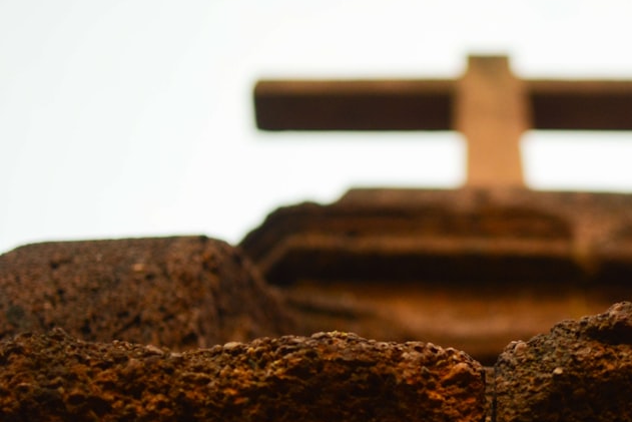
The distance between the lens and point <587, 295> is 216 cm.
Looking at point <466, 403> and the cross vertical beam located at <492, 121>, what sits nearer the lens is point <466, 403>.
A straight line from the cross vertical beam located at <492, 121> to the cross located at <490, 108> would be 6 cm long.
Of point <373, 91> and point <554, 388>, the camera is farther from point <373, 91>.
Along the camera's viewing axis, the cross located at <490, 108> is 282 cm out.
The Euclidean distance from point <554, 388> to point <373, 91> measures 154 cm.
